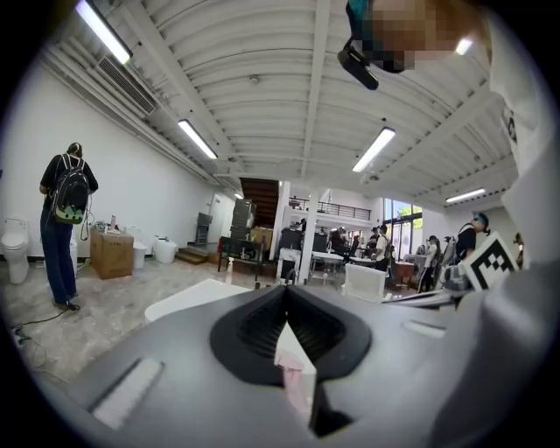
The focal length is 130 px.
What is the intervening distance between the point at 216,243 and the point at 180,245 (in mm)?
1775

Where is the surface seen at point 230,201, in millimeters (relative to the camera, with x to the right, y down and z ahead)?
(-2166, -836, 5086)

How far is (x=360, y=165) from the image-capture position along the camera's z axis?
2134 millimetres

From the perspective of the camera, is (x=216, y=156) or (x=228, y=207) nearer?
(x=216, y=156)

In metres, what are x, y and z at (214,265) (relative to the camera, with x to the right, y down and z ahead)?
(-1.821, 1.149, 3.141)

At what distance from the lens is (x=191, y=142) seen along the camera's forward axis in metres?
2.379

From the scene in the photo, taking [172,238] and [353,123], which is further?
[172,238]

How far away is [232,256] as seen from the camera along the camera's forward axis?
3.099 metres

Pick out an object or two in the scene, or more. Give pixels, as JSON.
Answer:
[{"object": "backpack", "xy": [71, 196]}]

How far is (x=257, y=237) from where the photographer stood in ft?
10.737

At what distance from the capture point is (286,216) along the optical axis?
180.35 inches

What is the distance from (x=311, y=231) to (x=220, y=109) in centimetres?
310.7

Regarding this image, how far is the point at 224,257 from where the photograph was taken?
2963mm

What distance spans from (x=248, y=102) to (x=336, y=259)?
135.63 inches

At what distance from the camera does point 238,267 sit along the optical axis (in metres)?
3.143

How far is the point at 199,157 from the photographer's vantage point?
120.60 inches

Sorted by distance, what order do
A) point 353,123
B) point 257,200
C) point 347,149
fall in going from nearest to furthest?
point 353,123 < point 347,149 < point 257,200

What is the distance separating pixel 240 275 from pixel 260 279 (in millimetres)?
494
